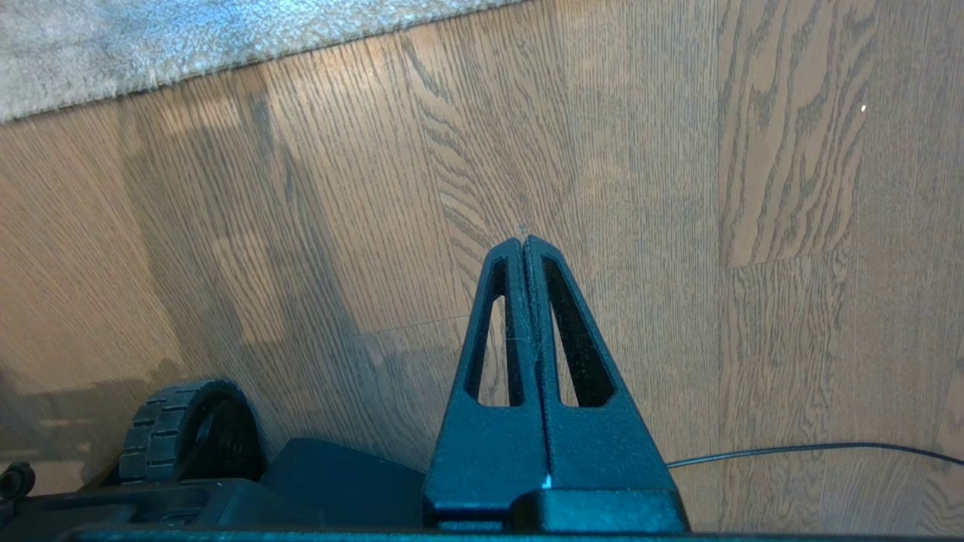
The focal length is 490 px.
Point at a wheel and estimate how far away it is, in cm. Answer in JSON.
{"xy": [192, 433], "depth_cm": 44.7}
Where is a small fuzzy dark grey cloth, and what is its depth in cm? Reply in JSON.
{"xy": [88, 50], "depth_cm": 38.3}
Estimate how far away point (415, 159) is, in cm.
43.1
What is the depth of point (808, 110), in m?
0.41
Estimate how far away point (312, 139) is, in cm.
42.5
